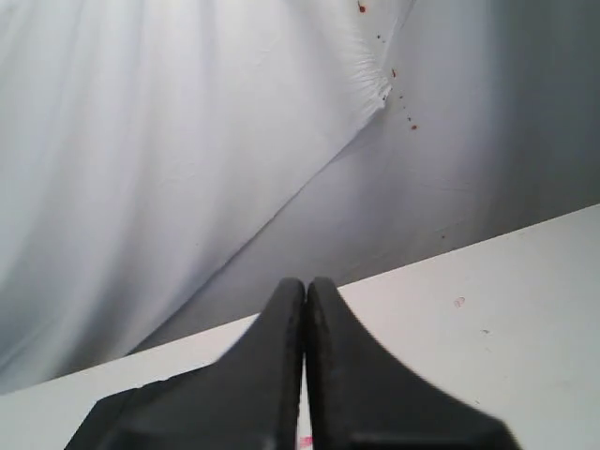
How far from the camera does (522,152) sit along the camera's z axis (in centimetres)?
94.6

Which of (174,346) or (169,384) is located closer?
(169,384)

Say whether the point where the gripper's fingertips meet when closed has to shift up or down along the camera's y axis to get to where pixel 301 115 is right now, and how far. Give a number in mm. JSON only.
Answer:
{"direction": "up", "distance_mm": 215}

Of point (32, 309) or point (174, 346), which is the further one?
point (32, 309)

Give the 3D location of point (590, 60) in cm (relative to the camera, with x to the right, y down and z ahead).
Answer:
(54.0, -27.0, 86.5)

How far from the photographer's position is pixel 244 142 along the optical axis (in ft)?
3.12

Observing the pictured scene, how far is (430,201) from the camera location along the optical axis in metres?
1.00

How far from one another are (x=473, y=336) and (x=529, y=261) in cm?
15.6

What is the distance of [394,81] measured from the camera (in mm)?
911

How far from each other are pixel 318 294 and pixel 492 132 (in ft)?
3.05

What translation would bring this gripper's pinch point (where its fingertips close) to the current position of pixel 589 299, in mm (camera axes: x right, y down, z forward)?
(315, 68, 389)

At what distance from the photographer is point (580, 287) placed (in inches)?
20.95

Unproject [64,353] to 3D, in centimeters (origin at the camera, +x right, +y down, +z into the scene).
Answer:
(-58.1, 36.6, 115.4)

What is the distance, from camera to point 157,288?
1097 millimetres

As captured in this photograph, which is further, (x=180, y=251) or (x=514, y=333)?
(x=180, y=251)

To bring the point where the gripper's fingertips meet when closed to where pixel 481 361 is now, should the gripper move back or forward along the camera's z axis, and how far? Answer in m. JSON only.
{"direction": "forward", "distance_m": 0.371}

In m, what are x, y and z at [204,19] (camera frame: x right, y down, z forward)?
(-0.178, -0.353, 0.878)

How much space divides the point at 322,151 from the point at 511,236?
0.41 m

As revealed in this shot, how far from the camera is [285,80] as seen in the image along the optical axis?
2.963ft

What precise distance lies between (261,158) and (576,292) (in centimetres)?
61.8

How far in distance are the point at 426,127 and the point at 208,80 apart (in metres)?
0.45

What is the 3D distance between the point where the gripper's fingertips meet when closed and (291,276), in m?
0.98

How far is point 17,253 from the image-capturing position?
41.54 inches

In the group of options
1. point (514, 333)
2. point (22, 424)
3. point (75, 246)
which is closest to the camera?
point (514, 333)

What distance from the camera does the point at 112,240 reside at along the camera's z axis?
1.04 metres

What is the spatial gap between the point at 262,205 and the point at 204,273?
226 millimetres

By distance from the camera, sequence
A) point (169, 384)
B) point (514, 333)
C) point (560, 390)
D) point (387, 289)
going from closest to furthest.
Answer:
point (560, 390) < point (514, 333) < point (169, 384) < point (387, 289)
